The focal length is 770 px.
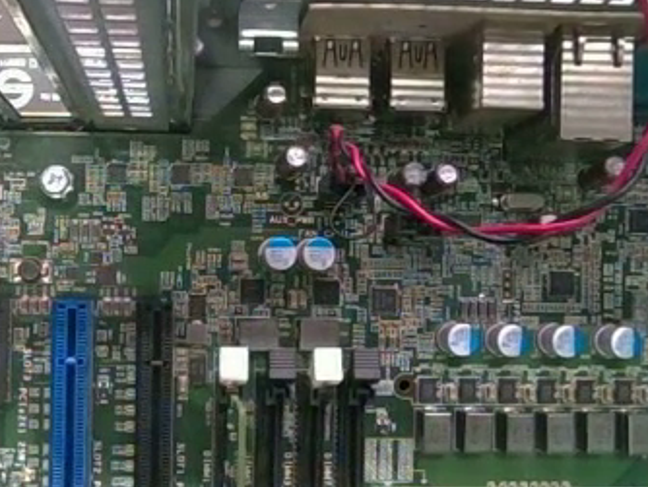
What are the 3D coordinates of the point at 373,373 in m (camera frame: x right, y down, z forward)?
(0.011, 0.030, 0.179)

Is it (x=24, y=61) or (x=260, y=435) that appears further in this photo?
(x=260, y=435)

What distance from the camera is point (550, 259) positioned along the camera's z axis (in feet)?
0.69

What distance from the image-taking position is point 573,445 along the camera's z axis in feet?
0.66

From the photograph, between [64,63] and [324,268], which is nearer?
[64,63]

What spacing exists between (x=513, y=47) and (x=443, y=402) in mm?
88

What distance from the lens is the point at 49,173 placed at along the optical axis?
18.6 centimetres

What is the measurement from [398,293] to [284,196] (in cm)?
3.9

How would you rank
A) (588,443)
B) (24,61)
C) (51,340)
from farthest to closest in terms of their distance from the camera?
(588,443)
(51,340)
(24,61)

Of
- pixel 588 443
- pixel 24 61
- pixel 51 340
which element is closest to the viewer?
pixel 24 61

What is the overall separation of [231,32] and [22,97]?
0.05 m

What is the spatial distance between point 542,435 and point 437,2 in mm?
109

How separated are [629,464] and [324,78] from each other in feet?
0.42

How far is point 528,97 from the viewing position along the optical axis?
7.14 inches

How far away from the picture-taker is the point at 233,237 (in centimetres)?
19.5

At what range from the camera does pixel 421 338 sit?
0.20 meters

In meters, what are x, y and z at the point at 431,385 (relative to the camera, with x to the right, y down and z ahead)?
(0.027, 0.037, 0.201)

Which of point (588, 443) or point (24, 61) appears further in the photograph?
point (588, 443)

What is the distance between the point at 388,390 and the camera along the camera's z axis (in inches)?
7.83

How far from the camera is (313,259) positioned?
189 millimetres

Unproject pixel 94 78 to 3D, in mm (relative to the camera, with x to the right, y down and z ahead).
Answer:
(-45, -33, 148)

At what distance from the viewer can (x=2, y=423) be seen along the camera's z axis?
0.590 feet

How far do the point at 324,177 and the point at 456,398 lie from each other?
6.6 centimetres
